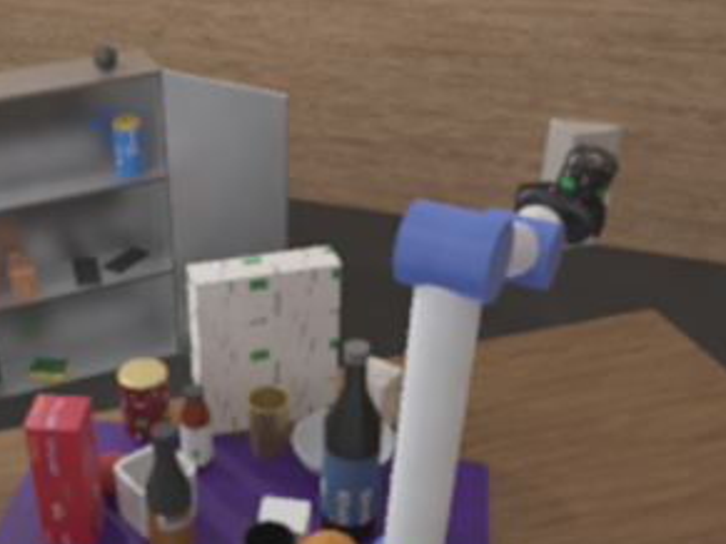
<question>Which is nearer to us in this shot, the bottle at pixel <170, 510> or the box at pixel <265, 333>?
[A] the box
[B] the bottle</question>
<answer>[B] the bottle</answer>
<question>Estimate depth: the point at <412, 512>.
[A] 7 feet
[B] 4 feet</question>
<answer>[B] 4 feet</answer>
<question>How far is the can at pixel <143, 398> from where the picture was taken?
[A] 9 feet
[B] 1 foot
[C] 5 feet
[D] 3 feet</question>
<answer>[C] 5 feet</answer>
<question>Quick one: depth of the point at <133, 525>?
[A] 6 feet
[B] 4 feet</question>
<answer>[B] 4 feet</answer>
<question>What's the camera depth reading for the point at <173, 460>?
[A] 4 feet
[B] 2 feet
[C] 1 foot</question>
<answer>[A] 4 feet</answer>
